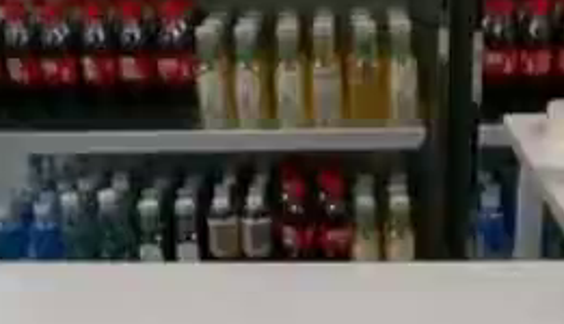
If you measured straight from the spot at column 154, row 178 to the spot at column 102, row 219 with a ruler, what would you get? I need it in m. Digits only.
0.2
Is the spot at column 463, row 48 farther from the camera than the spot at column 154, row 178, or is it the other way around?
spot at column 154, row 178
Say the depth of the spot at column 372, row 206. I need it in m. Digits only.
1.4
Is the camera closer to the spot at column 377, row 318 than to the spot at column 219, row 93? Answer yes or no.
Yes
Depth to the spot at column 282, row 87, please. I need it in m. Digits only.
1.4
